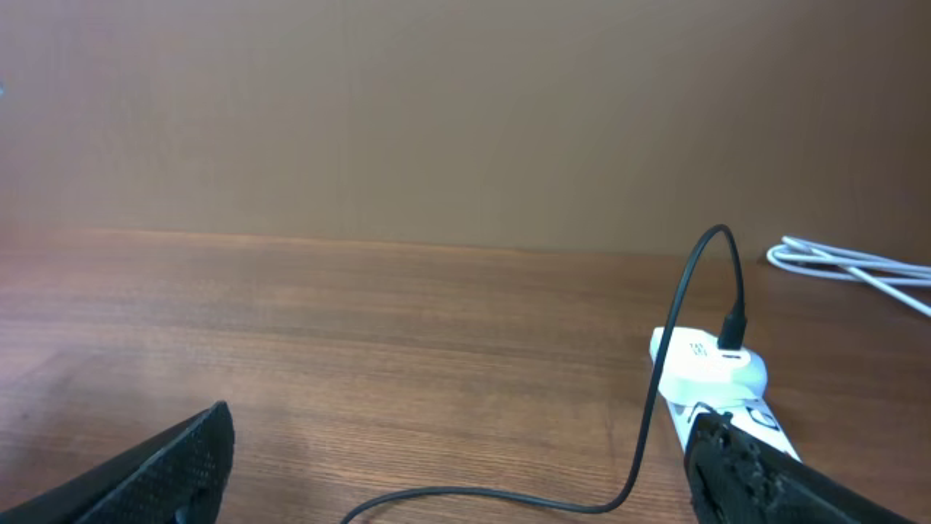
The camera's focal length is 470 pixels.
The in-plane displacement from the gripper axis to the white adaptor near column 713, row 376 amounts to 0.17 metres to the right and 0.13 metres down.
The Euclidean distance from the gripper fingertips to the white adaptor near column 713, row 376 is 0.28 metres.
